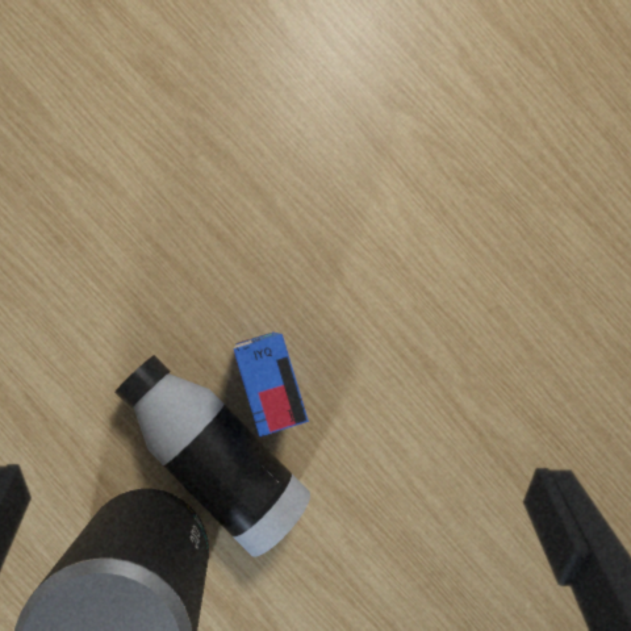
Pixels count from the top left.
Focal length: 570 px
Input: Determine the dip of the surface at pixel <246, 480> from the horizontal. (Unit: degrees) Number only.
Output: 18
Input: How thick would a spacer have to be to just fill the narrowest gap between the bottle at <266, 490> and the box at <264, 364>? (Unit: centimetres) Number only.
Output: 0.9
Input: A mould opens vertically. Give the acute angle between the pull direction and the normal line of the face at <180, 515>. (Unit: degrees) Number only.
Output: 90
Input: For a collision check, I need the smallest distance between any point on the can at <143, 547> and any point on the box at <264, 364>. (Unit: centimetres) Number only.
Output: 6.8
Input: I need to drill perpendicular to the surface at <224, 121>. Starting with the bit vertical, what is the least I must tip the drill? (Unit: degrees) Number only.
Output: 0
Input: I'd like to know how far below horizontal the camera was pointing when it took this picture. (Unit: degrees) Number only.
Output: 83
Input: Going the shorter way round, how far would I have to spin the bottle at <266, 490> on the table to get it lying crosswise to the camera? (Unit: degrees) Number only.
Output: 46
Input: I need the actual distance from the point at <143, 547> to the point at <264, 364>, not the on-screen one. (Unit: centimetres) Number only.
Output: 9.7
